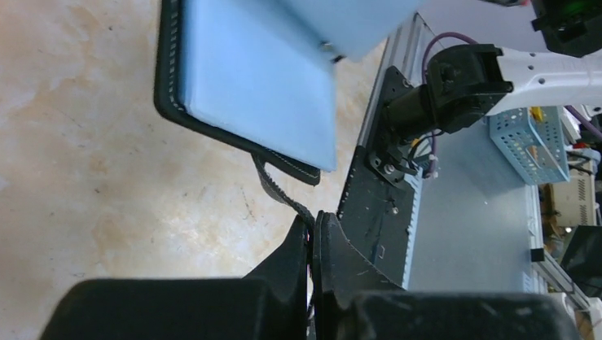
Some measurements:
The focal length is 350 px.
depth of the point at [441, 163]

55.9 cm

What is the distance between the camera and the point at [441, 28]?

68.8 cm

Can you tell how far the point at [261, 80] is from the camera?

14.0 cm

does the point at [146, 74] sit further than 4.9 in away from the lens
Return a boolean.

true

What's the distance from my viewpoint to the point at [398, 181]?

45.3 cm

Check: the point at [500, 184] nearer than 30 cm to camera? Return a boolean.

false

